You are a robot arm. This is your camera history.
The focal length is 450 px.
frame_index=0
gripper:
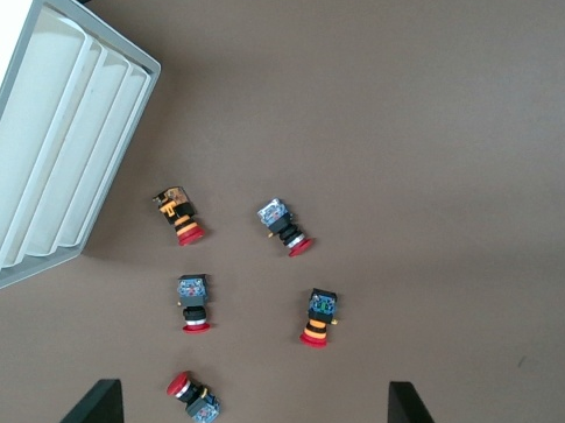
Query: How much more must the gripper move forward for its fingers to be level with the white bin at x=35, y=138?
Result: That'd be 0.243 m.
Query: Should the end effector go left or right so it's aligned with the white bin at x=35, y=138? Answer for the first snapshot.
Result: The answer is left.
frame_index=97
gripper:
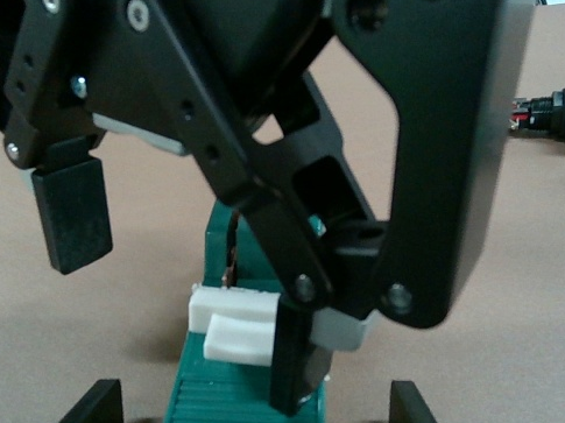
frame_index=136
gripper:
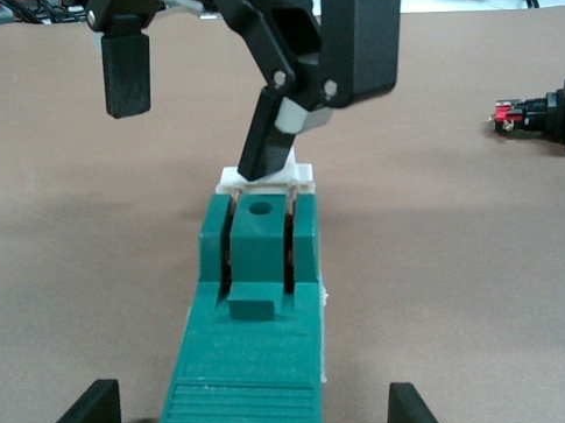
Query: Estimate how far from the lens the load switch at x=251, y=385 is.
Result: 0.123 m or so.
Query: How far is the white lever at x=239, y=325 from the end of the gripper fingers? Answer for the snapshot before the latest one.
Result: About 0.056 m from the white lever at x=239, y=325.
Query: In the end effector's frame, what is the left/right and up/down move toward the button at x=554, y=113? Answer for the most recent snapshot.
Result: 0.189 m to the right and 0.132 m up.
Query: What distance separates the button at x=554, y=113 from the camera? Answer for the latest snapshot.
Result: Somewhere near 0.297 m.
